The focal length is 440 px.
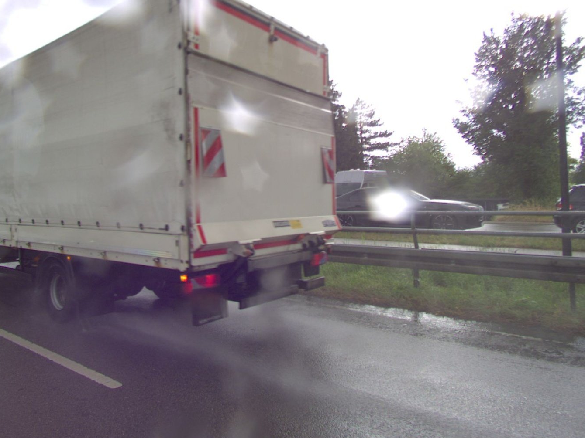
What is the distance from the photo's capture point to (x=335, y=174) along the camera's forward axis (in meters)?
2.87

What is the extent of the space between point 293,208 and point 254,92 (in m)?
0.90

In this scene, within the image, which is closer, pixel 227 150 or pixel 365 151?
pixel 365 151

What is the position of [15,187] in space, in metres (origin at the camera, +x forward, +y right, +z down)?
(5.51, -3.78, -0.41)

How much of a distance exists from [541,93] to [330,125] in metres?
28.5

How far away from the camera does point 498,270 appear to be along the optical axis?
248 inches

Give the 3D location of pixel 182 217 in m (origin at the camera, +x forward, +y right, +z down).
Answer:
(3.66, -0.95, -0.01)

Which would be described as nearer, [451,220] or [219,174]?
[219,174]

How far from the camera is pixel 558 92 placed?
27489 millimetres

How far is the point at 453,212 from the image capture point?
16.1 feet

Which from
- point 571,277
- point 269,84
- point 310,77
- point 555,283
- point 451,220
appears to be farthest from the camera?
point 555,283

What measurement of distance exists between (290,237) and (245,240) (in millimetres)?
415

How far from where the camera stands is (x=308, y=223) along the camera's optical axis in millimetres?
2960

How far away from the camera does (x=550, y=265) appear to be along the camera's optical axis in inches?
236

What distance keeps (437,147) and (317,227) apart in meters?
2.31

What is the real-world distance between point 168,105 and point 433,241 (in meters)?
2.73

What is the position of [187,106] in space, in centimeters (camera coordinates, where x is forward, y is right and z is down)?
(356, -89, -93)

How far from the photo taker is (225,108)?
10.9 feet

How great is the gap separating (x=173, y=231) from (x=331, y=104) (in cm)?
180

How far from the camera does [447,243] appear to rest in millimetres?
4358

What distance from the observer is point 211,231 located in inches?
137

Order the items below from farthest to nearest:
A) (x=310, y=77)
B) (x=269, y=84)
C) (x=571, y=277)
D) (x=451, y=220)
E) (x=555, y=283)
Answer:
(x=555, y=283) > (x=571, y=277) > (x=451, y=220) > (x=269, y=84) > (x=310, y=77)

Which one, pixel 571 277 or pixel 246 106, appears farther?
pixel 571 277
